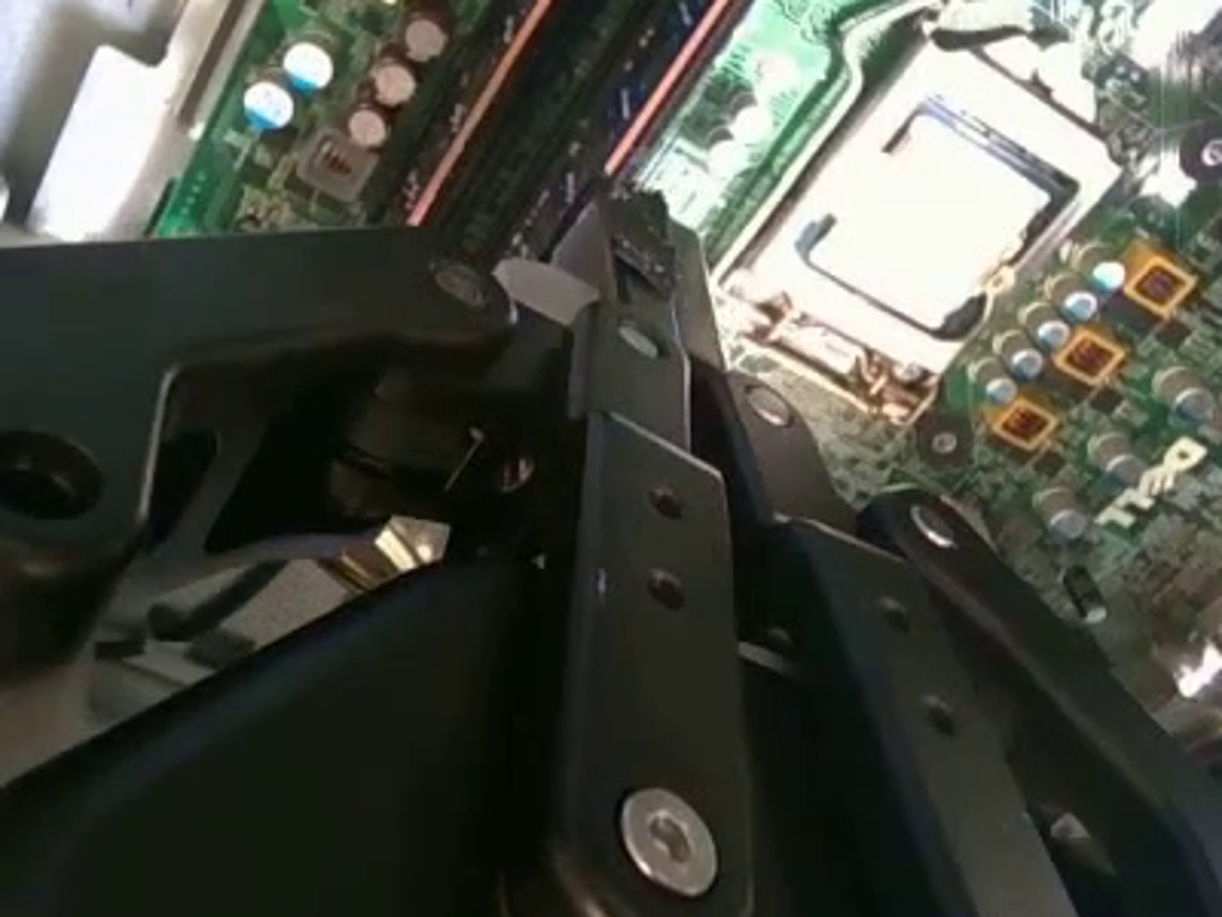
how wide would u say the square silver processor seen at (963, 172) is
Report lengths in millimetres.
56 millimetres.
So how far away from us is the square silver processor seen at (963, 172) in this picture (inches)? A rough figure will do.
8 inches.
